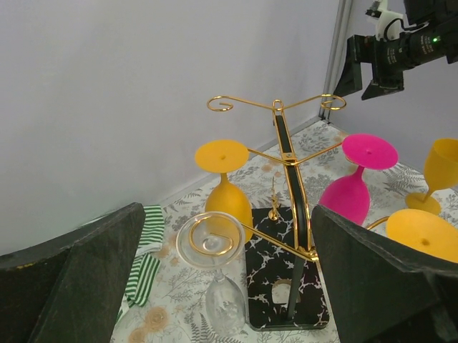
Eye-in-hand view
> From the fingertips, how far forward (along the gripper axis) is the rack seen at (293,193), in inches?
4.8 in
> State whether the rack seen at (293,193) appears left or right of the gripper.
Right
